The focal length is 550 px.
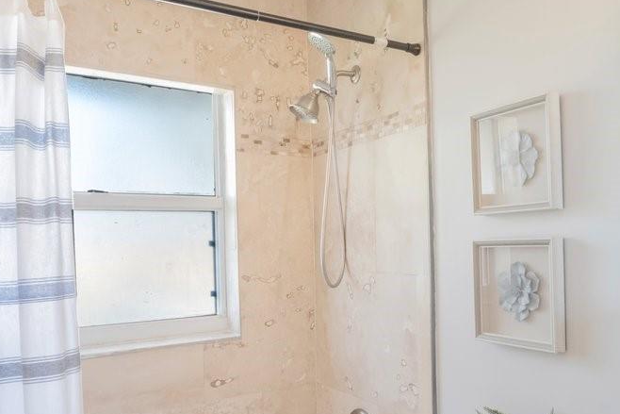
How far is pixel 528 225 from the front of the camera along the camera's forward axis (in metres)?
1.37

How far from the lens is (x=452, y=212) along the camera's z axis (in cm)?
164

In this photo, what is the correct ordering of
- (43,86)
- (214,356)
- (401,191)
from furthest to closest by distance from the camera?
(214,356)
(401,191)
(43,86)

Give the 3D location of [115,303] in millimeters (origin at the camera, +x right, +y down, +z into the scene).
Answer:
(-698, 373, 2189)

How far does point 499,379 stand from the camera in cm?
145

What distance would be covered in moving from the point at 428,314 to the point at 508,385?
36 cm

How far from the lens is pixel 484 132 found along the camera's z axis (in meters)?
1.52

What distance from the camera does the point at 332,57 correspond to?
1840 mm

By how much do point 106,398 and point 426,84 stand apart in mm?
1531

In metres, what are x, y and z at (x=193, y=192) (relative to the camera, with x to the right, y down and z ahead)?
(-0.44, -0.04, 2.37)

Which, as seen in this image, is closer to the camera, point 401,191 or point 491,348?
point 491,348

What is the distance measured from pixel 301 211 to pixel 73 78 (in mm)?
964

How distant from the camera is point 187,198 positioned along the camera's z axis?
7.65 feet

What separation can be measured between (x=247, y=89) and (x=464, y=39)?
3.25 ft

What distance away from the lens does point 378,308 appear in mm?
1972

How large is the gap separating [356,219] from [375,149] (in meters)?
0.28

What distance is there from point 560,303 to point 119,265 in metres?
1.63

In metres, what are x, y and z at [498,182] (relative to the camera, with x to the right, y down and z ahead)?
(0.53, -0.06, 1.46)

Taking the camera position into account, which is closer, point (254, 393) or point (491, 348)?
point (491, 348)

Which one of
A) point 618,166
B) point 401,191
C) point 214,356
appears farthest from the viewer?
point 214,356

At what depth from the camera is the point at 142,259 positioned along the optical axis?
2.27 metres

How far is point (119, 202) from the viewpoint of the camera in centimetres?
221

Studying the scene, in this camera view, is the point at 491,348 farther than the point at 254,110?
No
